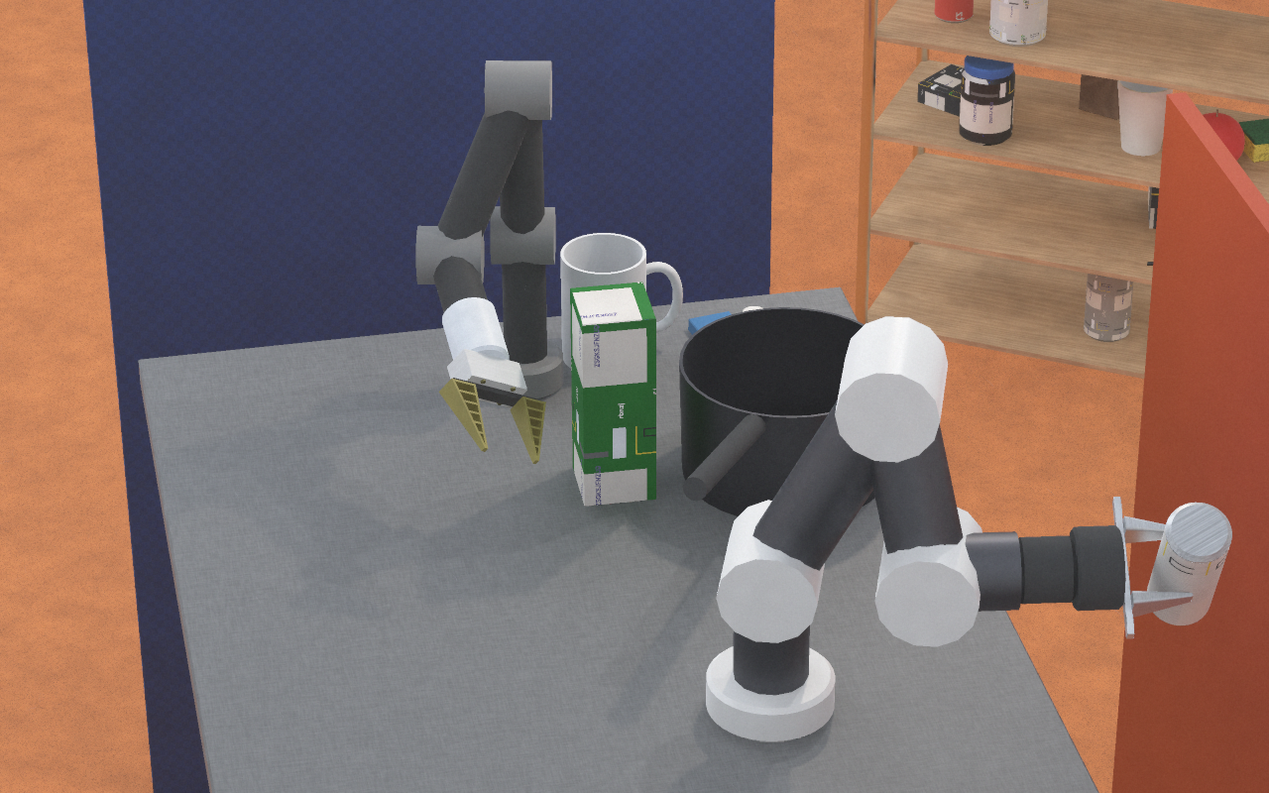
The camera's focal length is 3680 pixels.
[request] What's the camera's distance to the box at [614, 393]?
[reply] Approx. 3.33 m.
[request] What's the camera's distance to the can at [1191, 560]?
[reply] Approx. 2.92 m.
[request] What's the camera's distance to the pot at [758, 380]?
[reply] Approx. 3.50 m.
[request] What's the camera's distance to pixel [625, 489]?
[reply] Approx. 3.38 m.
